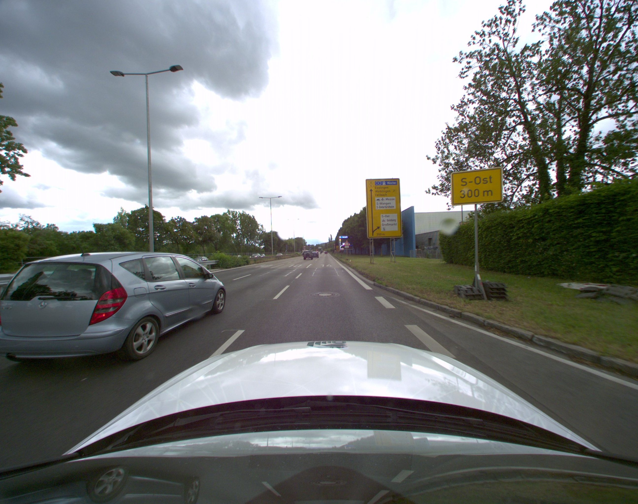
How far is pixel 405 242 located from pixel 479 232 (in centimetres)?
3403

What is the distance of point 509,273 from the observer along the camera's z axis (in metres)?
10.9

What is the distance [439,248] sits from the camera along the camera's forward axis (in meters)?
18.4

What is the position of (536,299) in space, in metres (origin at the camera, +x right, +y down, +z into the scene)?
(5.15, 1.18, 5.78)

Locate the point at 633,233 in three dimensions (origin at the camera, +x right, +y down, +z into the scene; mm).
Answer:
(8328, -445, 6404)

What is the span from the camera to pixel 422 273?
11878 millimetres

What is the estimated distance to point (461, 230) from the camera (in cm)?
1520

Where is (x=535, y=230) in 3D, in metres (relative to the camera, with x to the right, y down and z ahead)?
(8.23, -0.78, 9.26)

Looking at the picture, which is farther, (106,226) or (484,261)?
(106,226)

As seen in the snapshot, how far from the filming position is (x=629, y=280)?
6.65 metres

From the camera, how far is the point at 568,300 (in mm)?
5616

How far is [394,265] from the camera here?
18.6 metres

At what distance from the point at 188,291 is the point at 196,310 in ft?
1.67

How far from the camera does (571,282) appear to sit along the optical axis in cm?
788

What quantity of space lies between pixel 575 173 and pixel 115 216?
6236 cm

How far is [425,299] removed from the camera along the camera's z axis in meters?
6.62

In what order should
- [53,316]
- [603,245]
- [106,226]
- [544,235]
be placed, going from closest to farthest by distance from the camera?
[53,316], [603,245], [544,235], [106,226]

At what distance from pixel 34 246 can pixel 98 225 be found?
592 cm

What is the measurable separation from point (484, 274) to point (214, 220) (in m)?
73.1

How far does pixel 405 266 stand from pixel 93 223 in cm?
3522

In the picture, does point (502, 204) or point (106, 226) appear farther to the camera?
point (106, 226)

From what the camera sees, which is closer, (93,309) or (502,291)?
(93,309)

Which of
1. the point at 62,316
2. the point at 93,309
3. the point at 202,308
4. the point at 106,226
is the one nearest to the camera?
the point at 62,316
